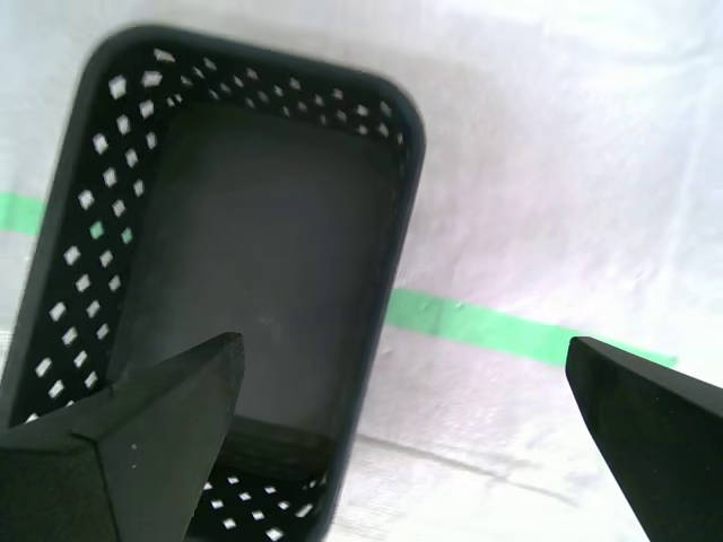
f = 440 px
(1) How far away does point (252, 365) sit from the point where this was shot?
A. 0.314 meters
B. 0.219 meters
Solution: B.
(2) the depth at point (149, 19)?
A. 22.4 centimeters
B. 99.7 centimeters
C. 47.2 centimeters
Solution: A.
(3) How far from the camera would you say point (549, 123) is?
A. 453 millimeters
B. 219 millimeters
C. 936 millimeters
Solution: B.
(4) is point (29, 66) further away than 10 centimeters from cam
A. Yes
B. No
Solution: A.
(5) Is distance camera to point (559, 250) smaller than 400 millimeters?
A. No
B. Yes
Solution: B.
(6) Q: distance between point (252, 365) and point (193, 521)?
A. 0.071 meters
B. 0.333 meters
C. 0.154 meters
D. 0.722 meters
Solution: A.
